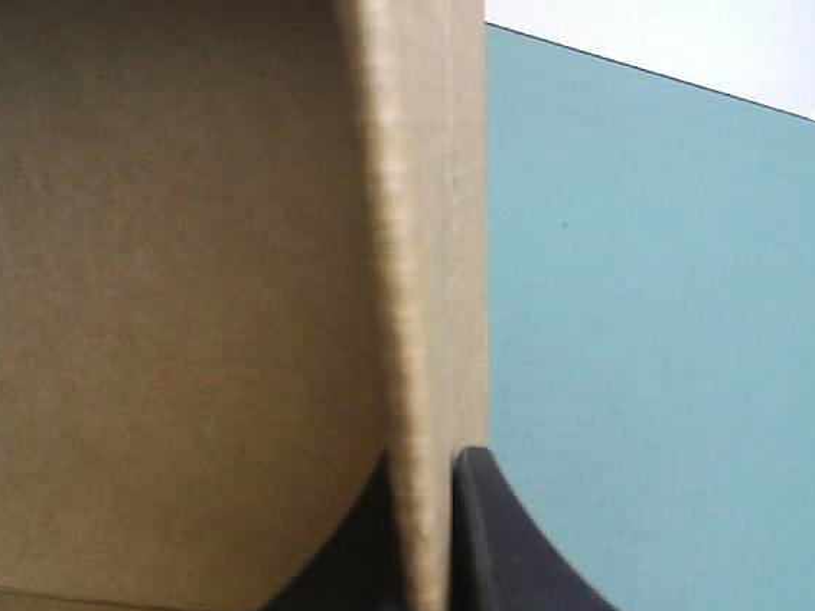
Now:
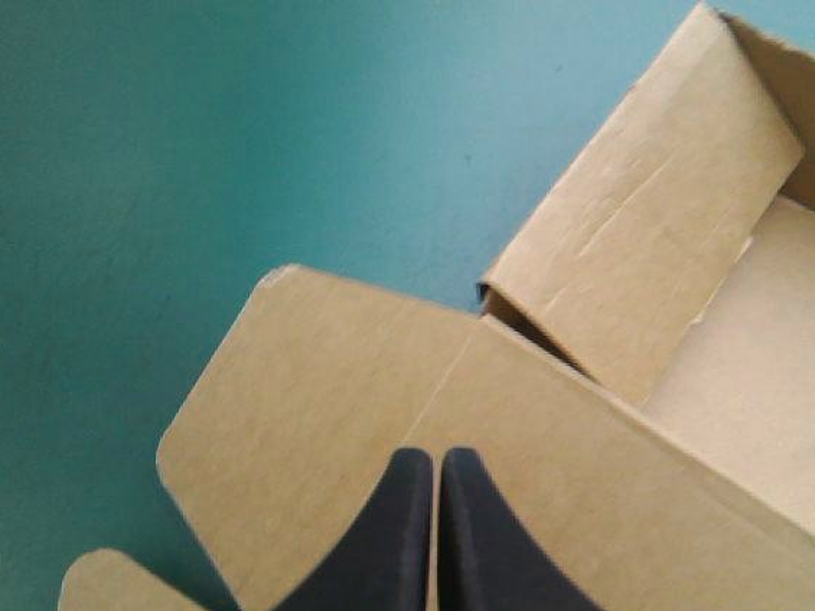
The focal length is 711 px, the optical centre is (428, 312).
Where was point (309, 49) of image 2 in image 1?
hidden
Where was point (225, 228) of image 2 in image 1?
hidden
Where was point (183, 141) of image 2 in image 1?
hidden
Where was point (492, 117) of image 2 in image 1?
[504, 271]
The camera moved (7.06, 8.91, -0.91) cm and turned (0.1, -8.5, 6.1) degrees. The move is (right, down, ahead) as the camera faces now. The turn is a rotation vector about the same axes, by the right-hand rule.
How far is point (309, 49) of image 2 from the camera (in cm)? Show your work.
Match in image 1: hidden, so can't triangulate
Depth ≈ 47.6 cm
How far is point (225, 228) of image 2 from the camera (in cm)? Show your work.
Match in image 1: hidden, so can't triangulate
Depth ≈ 43.2 cm
